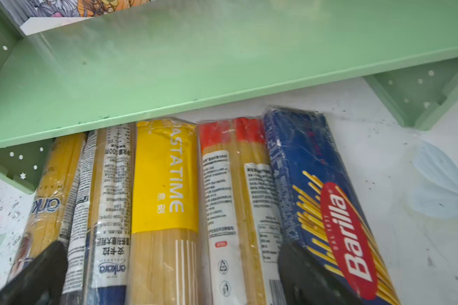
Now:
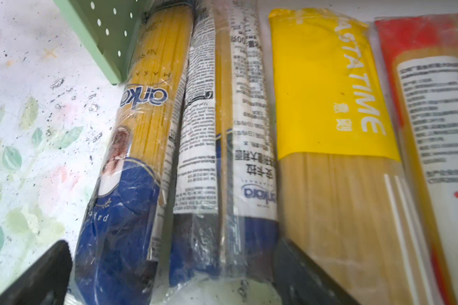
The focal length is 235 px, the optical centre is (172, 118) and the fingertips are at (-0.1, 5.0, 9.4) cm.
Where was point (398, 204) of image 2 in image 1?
[180, 259]
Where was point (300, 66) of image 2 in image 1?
[145, 167]
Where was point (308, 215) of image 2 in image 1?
[132, 278]
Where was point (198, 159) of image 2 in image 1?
[74, 250]
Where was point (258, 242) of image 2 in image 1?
[105, 304]
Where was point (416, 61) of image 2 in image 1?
[208, 155]
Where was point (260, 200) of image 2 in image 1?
[109, 273]
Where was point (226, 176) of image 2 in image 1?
[90, 259]
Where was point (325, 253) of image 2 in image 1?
[137, 302]
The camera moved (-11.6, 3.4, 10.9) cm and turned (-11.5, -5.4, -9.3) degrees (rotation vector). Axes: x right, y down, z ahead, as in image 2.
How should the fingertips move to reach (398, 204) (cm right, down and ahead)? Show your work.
In image 1: (180, 259)
Lens distortion: small
Without the rotation = (180, 259) rotated by (11.5, 5.4, 9.3) degrees = (183, 203)
Shift in x = 183 - 398 = -215 px
Pixels from centre = 183 - 172 = 11 px
Depth = (focal length × move right - pixels from centre × move ahead) / shift = (235 × (-11.6) - 11 × 10.9) / (-215) = (-2726 - 119.9) / (-215) = -2845.9 / (-215) = 13.2 cm
Right of the camera ≈ 12.8 cm
Down from the camera ≈ 4.5 cm
From the fingertips = (right, down, depth) - fingertips = (12.8, 4.5, 13.2) - (-0.1, 5.0, 9.4) = (12.9, -0.5, 3.8) cm
Between the fingers? no
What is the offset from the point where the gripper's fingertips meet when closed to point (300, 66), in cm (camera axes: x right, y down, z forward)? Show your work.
In image 1: (145, 167)
Lens distortion: small
Without the rotation = (145, 167) rotated by (11.5, 5.4, 9.3) degrees = (164, 116)
Shift in x = 164 - 300 = -136 px
Pixels from centre = 164 - 172 = -8 px
Depth = (focal length × move right - pixels from centre × move ahead) / shift = (235 × (-11.6) - (-8) × 10.9) / (-136) = (-2726 - (-87.2)) / (-136) = -2638.8 / (-136) = 19.4 cm
Right of the camera ≈ 10.6 cm
Down from the camera ≈ -4.1 cm
From the fingertips = (right, down, depth) - fingertips = (10.6, -4.1, 19.4) - (-0.1, 5.0, 9.4) = (10.7, -9.1, 10.0) cm
Between the fingers? no
